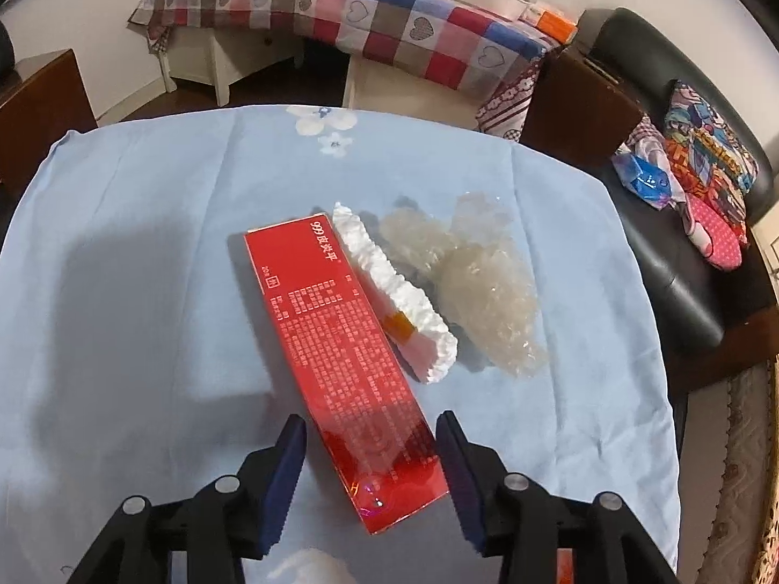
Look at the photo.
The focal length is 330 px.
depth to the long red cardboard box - 12.3 centimetres
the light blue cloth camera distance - 12.8 centimetres
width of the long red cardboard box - 3.9 centimetres
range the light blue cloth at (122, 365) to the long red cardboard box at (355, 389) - 11.6 centimetres
